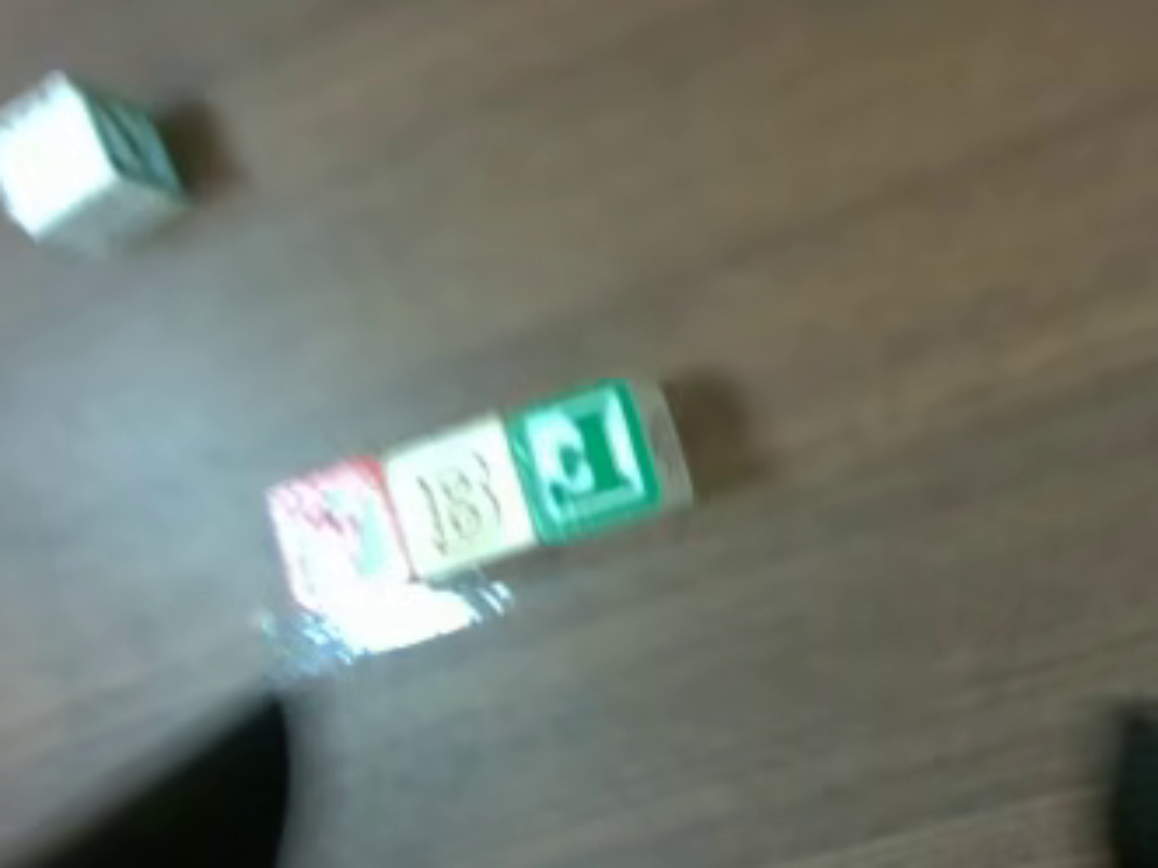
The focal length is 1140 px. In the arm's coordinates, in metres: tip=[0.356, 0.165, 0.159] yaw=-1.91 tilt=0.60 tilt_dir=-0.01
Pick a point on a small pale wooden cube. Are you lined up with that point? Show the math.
Small pale wooden cube: pixel (68, 141)
Spot straight below the gripper: (861, 583)
Error right in the image: about -0.196 m
Error up in the image: about 0.107 m
Image right, in the arm's axes = (cos(yaw), sin(yaw)) = (cos(-1.91), sin(-1.91)) = (-0.333, -0.943)
Image up, in the arm's axes = (-sin(yaw), cos(yaw)) = (0.943, -0.333)
Move = error right * image right + error up * image up = -0.196 * (-0.333, -0.943) + 0.107 * (0.943, -0.333) = (0.166, 0.149) m
Goal = tip + move = (0.356, 0.165) + (0.166, 0.149) = (0.522, 0.314) m
Length of the move = sqrt(0.166^2 + 0.149^2) = 0.223 m
Lined up (within 0.02 m)? 0.223 >= 0.02, so no
